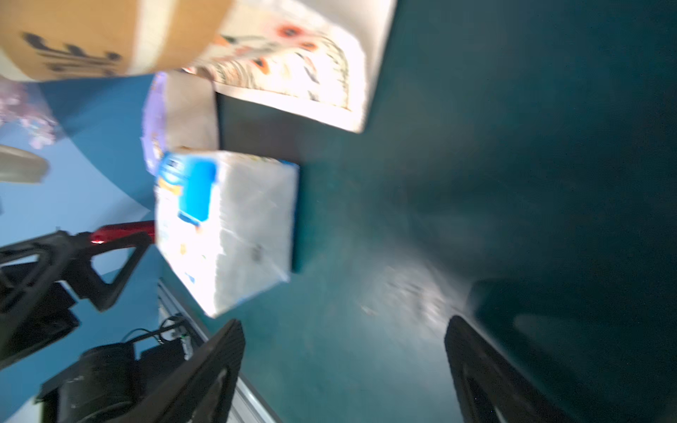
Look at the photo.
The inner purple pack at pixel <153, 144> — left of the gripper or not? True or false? True.
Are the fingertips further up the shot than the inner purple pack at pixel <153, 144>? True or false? False.
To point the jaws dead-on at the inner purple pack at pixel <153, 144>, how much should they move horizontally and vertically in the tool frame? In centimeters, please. left 21.6 and up 2.5
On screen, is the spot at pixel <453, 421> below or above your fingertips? Below.
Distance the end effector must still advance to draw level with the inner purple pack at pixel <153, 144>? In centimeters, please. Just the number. 20.7
